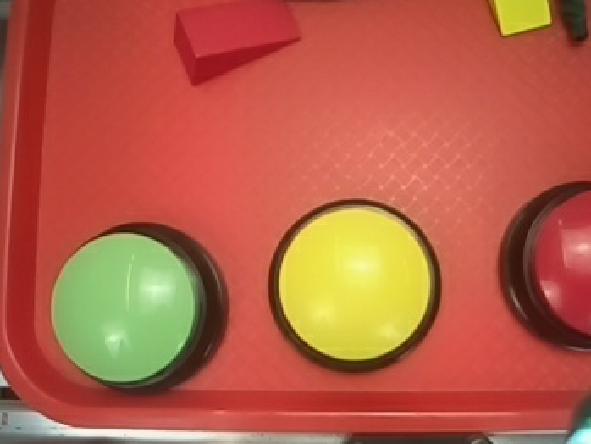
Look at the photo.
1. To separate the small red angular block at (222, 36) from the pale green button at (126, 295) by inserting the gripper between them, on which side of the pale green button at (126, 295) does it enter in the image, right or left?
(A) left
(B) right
(B) right
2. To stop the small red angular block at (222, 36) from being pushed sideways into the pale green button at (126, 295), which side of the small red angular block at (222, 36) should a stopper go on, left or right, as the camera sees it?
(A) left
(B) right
(A) left
